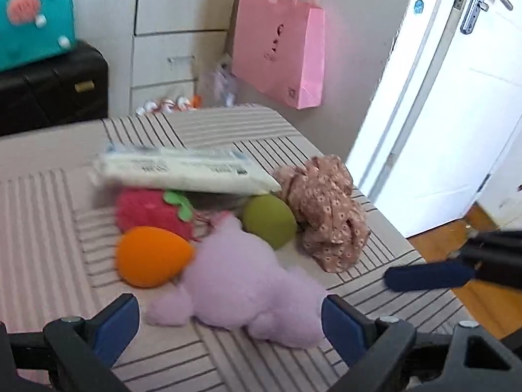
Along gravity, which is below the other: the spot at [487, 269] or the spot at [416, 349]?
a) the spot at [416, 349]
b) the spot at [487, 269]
b
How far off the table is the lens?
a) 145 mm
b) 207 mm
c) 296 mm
b
